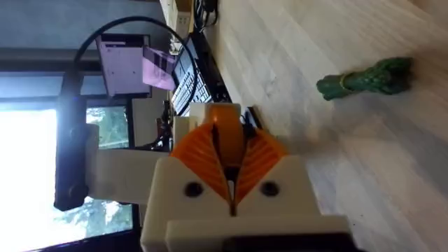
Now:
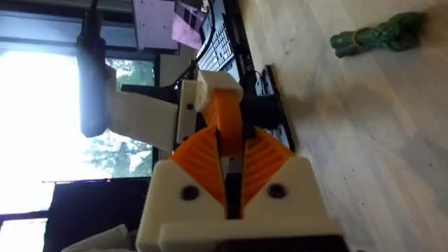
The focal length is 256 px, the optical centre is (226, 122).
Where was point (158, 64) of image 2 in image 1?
[130, 108]
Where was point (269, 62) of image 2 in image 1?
[250, 104]
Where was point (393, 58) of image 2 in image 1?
[384, 100]
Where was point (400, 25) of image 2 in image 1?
[389, 71]
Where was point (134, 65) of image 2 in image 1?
[104, 110]
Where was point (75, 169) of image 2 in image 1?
[45, 233]
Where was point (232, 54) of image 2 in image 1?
[209, 97]
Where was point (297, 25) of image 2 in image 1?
[275, 68]
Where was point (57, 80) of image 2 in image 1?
[21, 137]
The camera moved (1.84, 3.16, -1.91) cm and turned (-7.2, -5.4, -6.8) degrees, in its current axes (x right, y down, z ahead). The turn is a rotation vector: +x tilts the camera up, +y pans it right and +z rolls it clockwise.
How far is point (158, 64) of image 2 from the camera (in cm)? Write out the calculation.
Same point in image 1: (130, 108)
Lens distortion: small
Without the rotation = (130, 108) rotated by (7.2, 5.4, 6.8) degrees = (159, 67)
Parallax in y = 67 − 64 = 3 px, too small to triangulate
Depth ≈ 272.8 cm
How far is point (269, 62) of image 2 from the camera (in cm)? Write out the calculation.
Same point in image 1: (250, 104)
Lens distortion: small
Without the rotation = (250, 104) rotated by (7.2, 5.4, 6.8) degrees = (279, 75)
Parallax in y = 75 − 62 = 13 px
Pixels from centre = 75 − 122 = -47 px
Depth = (focal length × move down − pixels from centre × move ahead) / parallax = (256 × 3.16 − (-47) × (-1.91)) / 13 = (808.96 − 89.77) / 13 = 719.19 / 13 = 55.3 cm
